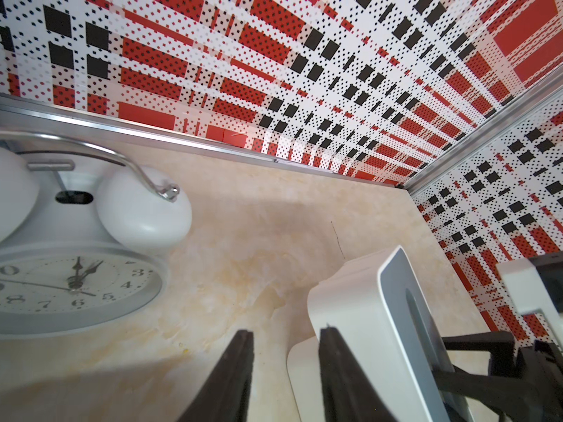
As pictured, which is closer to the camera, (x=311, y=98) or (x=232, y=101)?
(x=232, y=101)

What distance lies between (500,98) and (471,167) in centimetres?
15.9

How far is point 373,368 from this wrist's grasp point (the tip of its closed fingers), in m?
0.09

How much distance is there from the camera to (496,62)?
0.42 metres

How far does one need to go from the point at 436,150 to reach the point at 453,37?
29.7 cm

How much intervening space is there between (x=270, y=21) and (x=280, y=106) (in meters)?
0.12

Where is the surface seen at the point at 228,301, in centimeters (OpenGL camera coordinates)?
(-5.5, -8.9, -25.2)

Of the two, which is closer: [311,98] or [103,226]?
[103,226]

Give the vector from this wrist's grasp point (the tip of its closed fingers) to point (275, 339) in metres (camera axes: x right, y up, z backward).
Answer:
(-0.008, -0.079, -0.160)

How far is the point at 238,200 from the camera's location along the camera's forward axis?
328 millimetres

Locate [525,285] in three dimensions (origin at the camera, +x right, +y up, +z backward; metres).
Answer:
(0.169, -0.048, -0.163)

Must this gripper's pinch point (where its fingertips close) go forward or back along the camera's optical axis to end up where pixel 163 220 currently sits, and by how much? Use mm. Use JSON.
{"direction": "forward", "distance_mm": 31}

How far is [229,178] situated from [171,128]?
4.51 inches

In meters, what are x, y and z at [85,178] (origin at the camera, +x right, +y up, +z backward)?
(-0.102, 0.016, -0.124)

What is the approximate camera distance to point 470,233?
23.62 inches

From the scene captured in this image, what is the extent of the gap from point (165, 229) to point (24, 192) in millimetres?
55

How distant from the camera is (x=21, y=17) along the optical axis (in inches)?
8.87

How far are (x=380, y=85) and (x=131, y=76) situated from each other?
37.3cm

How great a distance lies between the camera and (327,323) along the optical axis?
0.541 ft

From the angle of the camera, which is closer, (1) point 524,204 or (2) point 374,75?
(2) point 374,75

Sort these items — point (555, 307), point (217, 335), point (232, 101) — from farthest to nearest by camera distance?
1. point (232, 101)
2. point (217, 335)
3. point (555, 307)

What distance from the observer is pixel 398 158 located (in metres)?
0.59

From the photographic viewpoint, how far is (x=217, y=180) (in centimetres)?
32.8

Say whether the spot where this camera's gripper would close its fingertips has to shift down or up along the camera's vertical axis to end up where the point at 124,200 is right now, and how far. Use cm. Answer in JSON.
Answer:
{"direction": "up", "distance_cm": 5.5}

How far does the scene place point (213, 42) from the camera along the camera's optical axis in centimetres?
28.6

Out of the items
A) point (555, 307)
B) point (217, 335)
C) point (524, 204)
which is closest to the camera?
point (555, 307)

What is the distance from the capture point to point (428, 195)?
682mm
